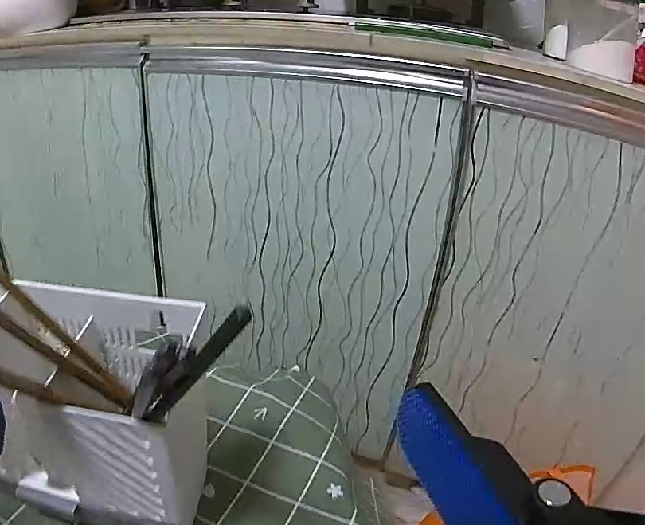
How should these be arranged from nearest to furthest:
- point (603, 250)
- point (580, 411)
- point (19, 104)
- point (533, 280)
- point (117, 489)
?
point (117, 489) → point (603, 250) → point (533, 280) → point (580, 411) → point (19, 104)

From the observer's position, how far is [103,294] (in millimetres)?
294

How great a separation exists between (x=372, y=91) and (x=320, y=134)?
0.089 m

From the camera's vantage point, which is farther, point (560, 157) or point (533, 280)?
point (533, 280)

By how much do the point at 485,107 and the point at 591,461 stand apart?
1.926ft

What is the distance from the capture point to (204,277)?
2.553ft

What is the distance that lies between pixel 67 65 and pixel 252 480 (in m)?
0.668

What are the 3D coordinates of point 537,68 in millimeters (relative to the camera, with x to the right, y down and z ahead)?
(257, -212, 489)

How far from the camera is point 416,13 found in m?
0.780

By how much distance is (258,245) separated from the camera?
0.717 metres

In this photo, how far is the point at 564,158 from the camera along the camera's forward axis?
20.21 inches

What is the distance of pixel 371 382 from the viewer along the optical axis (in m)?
0.766

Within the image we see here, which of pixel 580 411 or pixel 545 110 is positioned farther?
pixel 580 411

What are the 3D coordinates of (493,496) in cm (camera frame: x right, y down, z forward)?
(3.3, 4.1, 7.8)

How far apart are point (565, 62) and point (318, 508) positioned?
593mm

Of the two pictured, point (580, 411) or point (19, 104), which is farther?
point (19, 104)

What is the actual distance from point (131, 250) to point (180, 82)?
0.321 metres

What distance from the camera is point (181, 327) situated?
30.2 cm

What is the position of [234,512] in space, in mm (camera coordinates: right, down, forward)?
(-62, 205, 360)

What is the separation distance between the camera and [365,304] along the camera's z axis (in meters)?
0.706

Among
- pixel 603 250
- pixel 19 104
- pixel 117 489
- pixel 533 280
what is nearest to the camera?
pixel 117 489

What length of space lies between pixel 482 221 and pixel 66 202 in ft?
2.288

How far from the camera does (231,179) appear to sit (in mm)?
679
